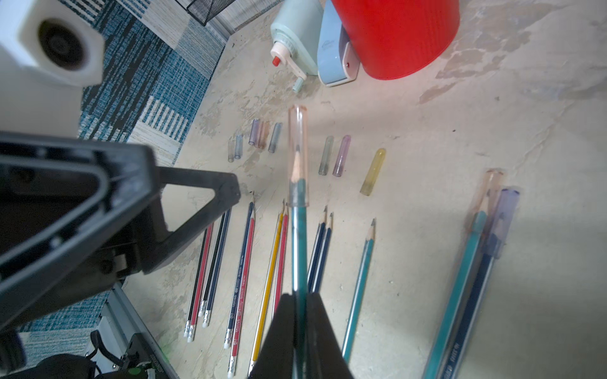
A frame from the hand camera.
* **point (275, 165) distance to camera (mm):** 322
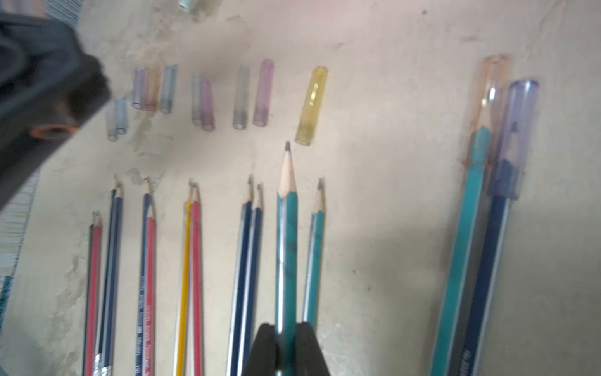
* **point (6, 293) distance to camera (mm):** 424
